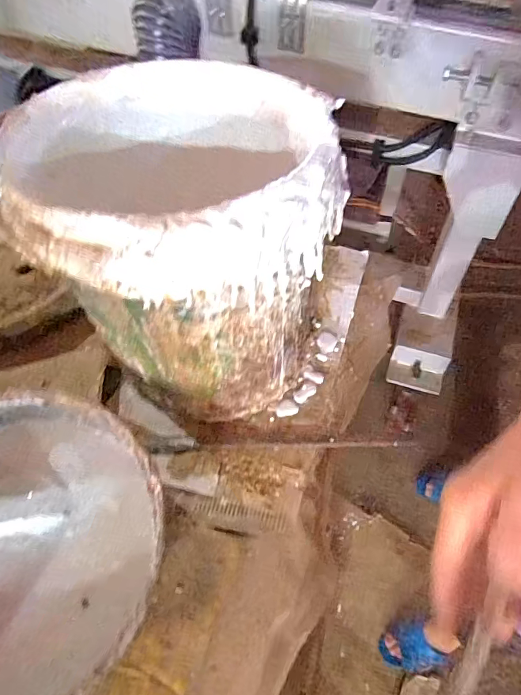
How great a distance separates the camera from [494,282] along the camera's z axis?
1.471 metres

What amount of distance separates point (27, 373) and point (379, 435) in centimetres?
89.3

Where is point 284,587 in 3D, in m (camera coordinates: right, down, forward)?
(0.025, 0.232, 0.413)

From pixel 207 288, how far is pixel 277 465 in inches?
8.92

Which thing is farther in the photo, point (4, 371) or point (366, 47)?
point (366, 47)

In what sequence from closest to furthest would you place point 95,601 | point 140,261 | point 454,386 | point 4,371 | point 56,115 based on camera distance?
point 140,261 < point 95,601 < point 56,115 < point 4,371 < point 454,386

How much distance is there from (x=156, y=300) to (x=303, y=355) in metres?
0.263

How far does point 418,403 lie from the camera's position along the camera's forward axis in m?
1.217

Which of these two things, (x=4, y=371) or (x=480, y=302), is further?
(x=480, y=302)

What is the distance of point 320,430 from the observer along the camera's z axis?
0.486 m

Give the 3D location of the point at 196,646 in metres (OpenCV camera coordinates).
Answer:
(-0.052, 0.251, 0.364)

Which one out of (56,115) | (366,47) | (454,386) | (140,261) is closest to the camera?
(140,261)

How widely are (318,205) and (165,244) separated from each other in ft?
0.380

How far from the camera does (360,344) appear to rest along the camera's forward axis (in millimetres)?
645

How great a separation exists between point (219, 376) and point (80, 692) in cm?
25.7

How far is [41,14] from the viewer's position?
0.939 meters

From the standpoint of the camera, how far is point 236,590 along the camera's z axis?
1.277ft

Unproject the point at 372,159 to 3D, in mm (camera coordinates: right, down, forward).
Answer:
(253, -415, 976)

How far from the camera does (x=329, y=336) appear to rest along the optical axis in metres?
0.560

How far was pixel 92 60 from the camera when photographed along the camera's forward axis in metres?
1.084

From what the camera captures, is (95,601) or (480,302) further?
(480,302)

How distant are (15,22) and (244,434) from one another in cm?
103.1

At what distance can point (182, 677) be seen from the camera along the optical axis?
13.89 inches
